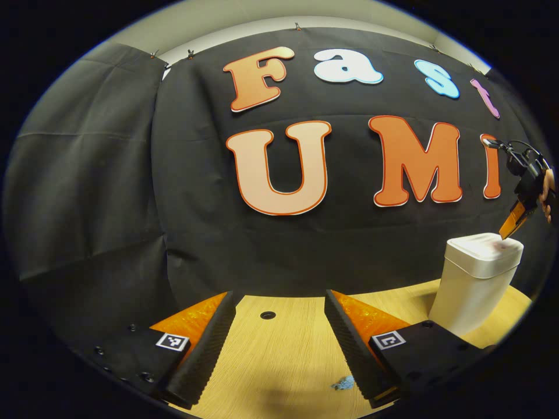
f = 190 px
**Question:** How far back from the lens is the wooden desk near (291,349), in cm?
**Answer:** About 31.7 cm from the camera.

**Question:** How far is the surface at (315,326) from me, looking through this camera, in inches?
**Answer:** About 15.7 in from the camera.

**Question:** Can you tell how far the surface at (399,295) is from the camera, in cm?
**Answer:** It's roughly 42.7 cm from the lens.

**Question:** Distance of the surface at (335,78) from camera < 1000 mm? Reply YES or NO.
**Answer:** YES

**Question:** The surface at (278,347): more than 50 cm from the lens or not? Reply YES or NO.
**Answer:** NO

